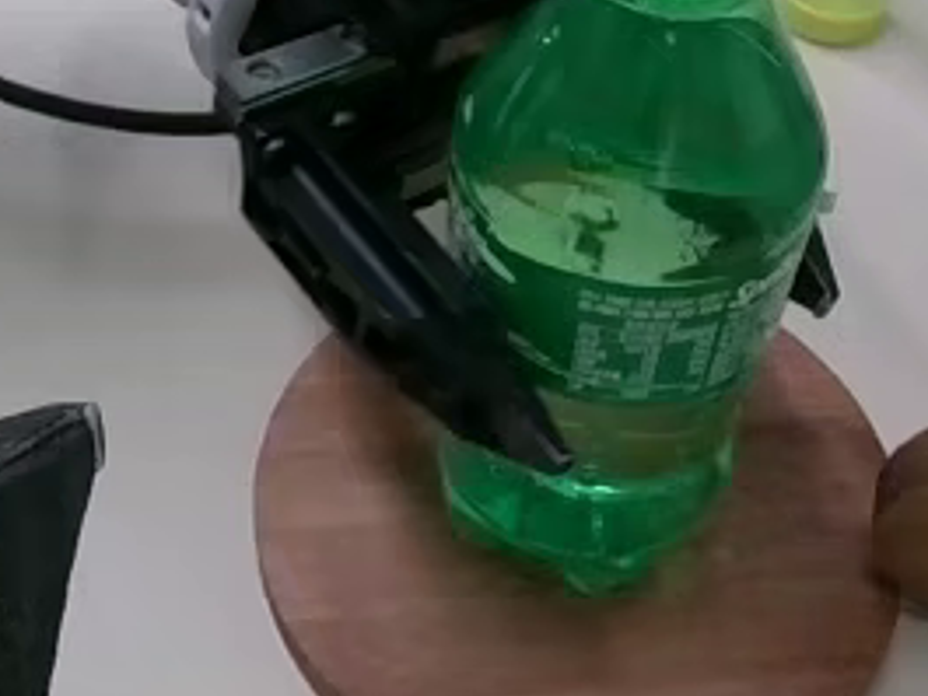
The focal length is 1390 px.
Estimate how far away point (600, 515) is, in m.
0.26
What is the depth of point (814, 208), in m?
0.21
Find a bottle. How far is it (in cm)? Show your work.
Location: (635, 141)
Edges: (457, 120), (805, 236)
Apparent size = √((805 - 457)² + (236 - 120)²) = 367 px
Real size ≈ 5.7 cm
Depth = focal length × real size / apparent size = 1390 × 5.7 / 367 = 21.6 cm
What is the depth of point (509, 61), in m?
0.21
